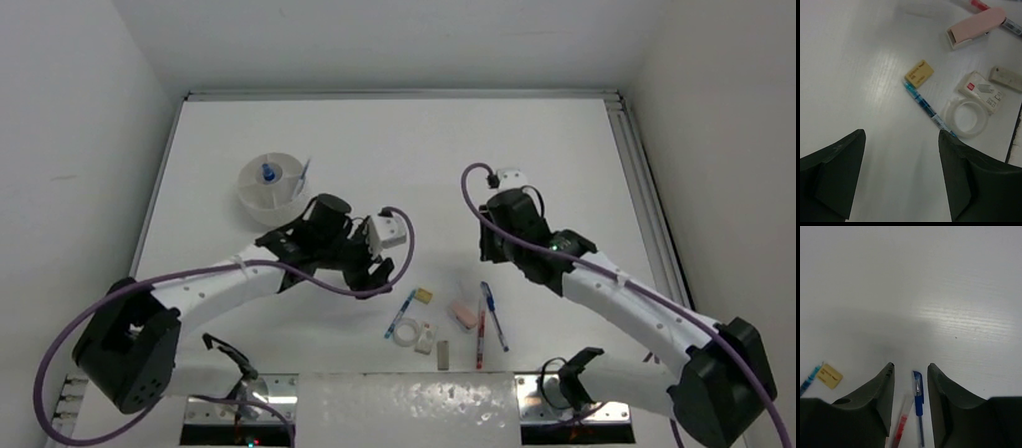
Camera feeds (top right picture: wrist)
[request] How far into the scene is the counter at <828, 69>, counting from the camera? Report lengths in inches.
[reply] 8.8 in.
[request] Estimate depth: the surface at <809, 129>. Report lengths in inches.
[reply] 8.6 in.
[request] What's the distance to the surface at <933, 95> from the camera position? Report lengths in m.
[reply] 0.240 m.
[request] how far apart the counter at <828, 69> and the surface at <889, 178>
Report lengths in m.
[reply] 0.157 m.
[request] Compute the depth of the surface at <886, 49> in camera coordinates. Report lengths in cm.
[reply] 23.4 cm.
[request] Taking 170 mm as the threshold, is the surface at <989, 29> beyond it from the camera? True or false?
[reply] True.
